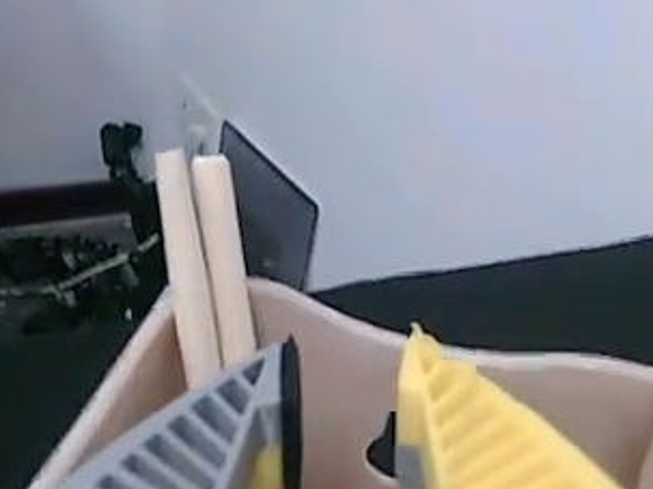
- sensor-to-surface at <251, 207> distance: 1.44 m
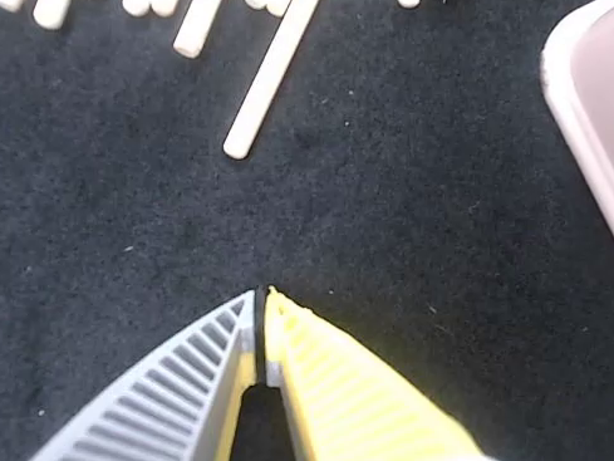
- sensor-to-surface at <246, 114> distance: 0.15 m
